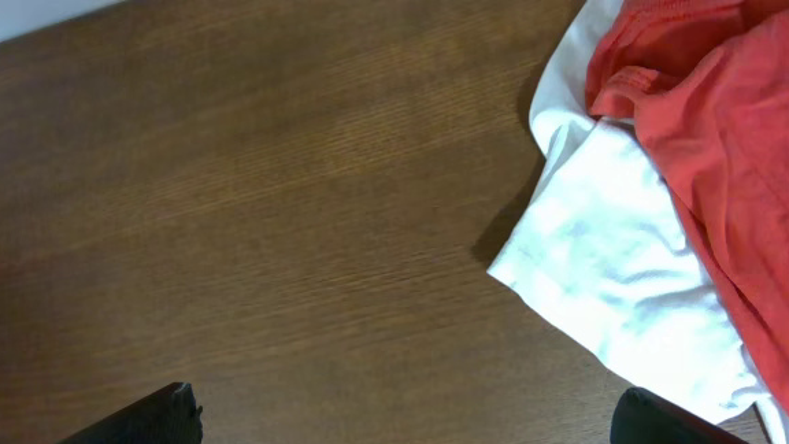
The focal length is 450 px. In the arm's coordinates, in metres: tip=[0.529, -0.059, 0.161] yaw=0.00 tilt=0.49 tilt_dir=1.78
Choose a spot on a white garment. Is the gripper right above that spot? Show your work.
White garment: pixel (599, 265)
Spot straight below the gripper: (437, 319)
Offset right in the image: about 0.086 m
Offset up in the image: about 0.032 m
Image right, in the arm's axes = (cos(yaw), sin(yaw)) = (cos(0.00), sin(0.00)) = (1.000, 0.000)
Image up, in the arm's axes = (-sin(yaw), cos(yaw)) = (0.000, 1.000)
Move = offset right * image right + offset up * image up = 0.086 * (1.000, 0.000) + 0.032 * (0.000, 1.000) = (0.086, 0.032) m
Target = tip + move = (0.529, -0.059) + (0.086, 0.032) = (0.615, -0.027) m
Distance to move = sqrt(0.086^2 + 0.032^2) = 0.092 m
Lined up (within 0.02 m)? 0.092 >= 0.02, so no
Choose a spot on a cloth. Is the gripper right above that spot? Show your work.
Cloth: pixel (736, 110)
Spot straight below the gripper: (437, 319)
Offset right in the image: about 0.142 m
Offset up in the image: about 0.105 m
Image right, in the arm's axes = (cos(yaw), sin(yaw)) = (cos(0.00), sin(0.00)) = (1.000, 0.000)
Image up, in the arm's axes = (-sin(yaw), cos(yaw)) = (0.000, 1.000)
Move = offset right * image right + offset up * image up = 0.142 * (1.000, 0.000) + 0.105 * (0.000, 1.000) = (0.142, 0.105) m
Target = tip + move = (0.529, -0.059) + (0.142, 0.105) = (0.671, 0.046) m
Distance to move = sqrt(0.142^2 + 0.105^2) = 0.177 m
Lined up (within 0.02 m)? 0.177 >= 0.02, so no
